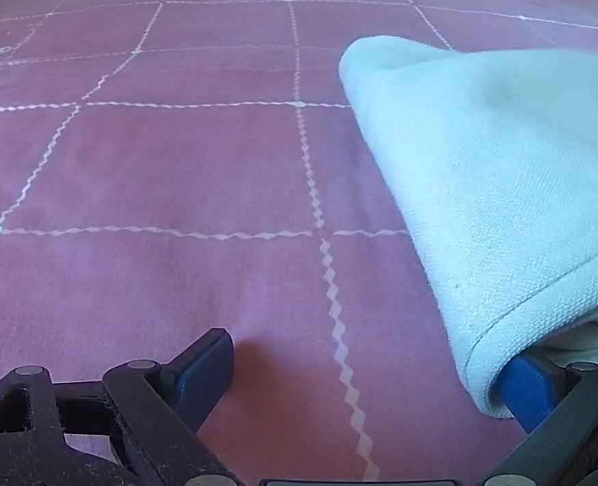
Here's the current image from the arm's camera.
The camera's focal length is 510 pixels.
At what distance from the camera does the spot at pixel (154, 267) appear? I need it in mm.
211 millimetres

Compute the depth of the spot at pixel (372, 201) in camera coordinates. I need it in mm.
254 millimetres

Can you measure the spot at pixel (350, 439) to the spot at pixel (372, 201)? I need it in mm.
132 millimetres

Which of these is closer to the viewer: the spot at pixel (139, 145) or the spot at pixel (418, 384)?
The spot at pixel (418, 384)

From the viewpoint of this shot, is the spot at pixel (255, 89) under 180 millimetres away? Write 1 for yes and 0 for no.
0

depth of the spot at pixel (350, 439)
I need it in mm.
152 millimetres

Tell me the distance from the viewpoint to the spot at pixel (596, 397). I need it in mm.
83 millimetres

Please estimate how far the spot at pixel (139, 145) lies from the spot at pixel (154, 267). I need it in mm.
117 millimetres

